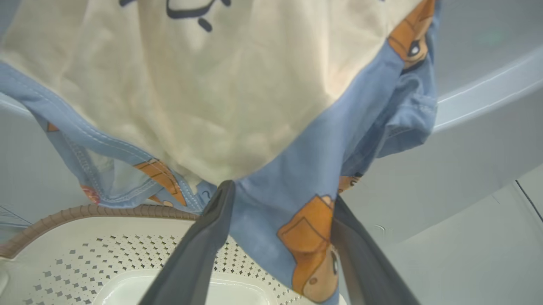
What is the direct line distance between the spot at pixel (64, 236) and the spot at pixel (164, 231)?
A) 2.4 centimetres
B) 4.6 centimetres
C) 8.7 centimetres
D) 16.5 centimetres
C)
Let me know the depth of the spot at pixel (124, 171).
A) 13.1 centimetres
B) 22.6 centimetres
A)
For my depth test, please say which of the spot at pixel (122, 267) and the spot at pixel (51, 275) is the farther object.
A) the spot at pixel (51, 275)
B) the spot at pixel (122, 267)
B)
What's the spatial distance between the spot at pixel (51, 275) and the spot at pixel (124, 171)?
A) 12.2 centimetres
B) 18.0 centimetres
B)
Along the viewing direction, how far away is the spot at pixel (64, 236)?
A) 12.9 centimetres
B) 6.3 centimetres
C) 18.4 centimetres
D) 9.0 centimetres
C)
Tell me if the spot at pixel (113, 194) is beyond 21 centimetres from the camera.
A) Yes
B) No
B)
